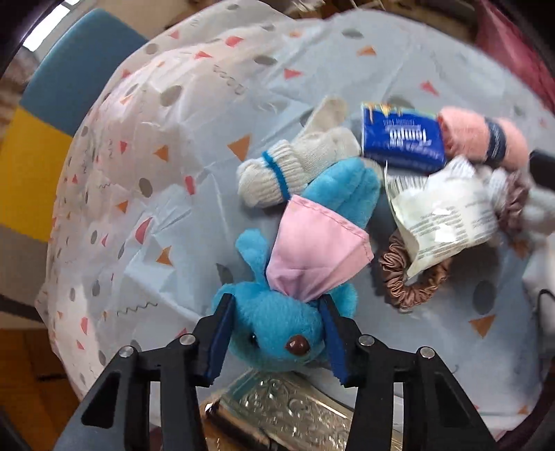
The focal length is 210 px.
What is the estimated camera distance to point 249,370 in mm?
131

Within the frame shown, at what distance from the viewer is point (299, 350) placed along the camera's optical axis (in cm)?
9.7

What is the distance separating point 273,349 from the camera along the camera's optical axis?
0.101 meters

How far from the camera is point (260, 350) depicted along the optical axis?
0.108 meters

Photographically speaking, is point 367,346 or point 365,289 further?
point 365,289

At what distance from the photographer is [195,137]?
0.174 m

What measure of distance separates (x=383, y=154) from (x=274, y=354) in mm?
159

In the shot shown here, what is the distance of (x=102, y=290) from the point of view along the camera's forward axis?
10.67 inches

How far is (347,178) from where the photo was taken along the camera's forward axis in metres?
0.126

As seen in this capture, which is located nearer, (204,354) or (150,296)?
(204,354)

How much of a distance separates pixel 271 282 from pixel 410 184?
0.374ft

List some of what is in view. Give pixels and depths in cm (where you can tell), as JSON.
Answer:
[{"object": "knitted glove", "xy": [291, 163], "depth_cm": 13.5}, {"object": "pink cloth", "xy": [316, 250], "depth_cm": 12.0}, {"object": "blue plush toy", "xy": [278, 330], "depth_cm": 10.2}, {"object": "silver embossed box", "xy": [295, 413], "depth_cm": 10.0}, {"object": "brown scrunchie", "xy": [409, 278]}, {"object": "patterned tabletop", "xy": [173, 173], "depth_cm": 21.7}]

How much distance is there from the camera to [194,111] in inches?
6.96

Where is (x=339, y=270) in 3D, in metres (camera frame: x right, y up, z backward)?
(0.036, -0.016, -0.118)

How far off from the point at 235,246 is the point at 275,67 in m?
0.233

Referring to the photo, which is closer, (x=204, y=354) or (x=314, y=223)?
(x=204, y=354)

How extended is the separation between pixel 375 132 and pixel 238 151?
12.5cm

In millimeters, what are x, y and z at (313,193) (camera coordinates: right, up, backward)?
(24, 31, -131)
